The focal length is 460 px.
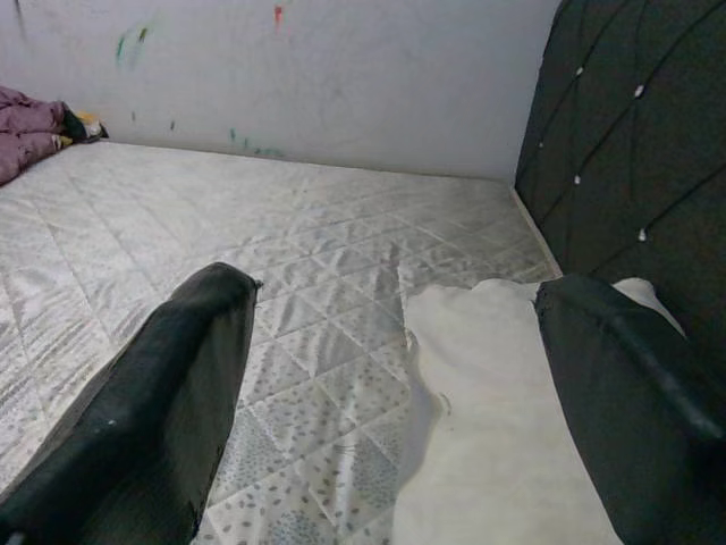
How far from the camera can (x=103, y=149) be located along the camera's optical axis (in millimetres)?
1379

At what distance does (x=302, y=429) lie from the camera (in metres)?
0.56

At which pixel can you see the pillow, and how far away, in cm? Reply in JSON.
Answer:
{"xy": [499, 374], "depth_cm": 45.2}

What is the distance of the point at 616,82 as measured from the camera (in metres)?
0.78

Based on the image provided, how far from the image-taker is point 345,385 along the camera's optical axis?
634mm

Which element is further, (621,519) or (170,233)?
(170,233)

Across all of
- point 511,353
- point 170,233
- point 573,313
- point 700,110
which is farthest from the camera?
point 170,233

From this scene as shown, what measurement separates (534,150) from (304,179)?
24.27 inches

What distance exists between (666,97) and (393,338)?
1.696 feet

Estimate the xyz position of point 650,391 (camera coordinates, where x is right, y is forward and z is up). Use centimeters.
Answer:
(4.1, 6.6, -1.7)

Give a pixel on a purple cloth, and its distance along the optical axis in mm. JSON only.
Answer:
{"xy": [28, 119], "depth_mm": 1335}

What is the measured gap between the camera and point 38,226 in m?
0.95

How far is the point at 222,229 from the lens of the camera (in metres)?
0.99

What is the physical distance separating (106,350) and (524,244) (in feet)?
2.75

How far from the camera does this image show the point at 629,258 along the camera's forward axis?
0.69m

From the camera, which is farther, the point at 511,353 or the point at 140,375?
the point at 511,353

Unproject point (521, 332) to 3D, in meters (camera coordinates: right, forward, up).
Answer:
(0.171, 0.500, -0.068)

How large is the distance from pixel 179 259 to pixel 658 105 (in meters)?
0.83

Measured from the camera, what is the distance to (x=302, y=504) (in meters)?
0.48
